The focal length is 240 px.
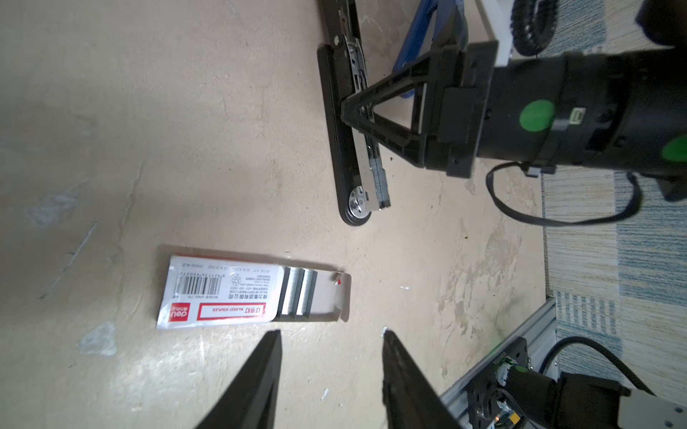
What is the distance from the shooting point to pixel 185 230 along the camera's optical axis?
15.5 centimetres

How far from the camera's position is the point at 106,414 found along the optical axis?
0.435 feet

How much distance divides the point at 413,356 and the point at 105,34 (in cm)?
36.7

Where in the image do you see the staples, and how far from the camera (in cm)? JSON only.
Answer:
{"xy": [298, 293], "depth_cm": 19.3}

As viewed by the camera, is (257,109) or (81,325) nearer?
(81,325)

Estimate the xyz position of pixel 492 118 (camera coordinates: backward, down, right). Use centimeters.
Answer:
(-14.2, -4.9, 9.7)

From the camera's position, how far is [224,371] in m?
0.166

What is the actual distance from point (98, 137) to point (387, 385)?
18.3cm

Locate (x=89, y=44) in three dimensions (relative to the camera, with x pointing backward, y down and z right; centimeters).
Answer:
(-13.2, -8.4, -13.2)

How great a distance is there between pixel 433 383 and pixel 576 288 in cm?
49.5

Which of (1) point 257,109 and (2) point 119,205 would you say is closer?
(2) point 119,205

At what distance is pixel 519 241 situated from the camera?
0.458 meters

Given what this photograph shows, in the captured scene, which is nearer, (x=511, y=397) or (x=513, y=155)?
(x=513, y=155)

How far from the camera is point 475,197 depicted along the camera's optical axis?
0.367m

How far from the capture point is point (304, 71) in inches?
8.09

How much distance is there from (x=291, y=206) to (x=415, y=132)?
10.6 cm

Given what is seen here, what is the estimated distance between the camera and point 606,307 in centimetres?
50.8

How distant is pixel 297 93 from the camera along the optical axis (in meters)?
0.201
